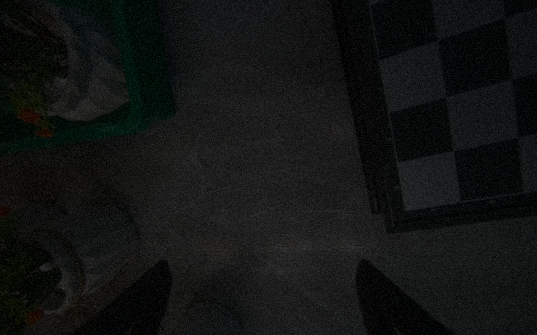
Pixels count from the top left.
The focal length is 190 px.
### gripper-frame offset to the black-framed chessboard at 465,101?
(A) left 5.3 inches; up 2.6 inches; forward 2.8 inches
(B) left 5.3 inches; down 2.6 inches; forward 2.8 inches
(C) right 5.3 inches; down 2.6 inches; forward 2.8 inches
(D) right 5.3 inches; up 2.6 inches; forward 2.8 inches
(D) right 5.3 inches; up 2.6 inches; forward 2.8 inches

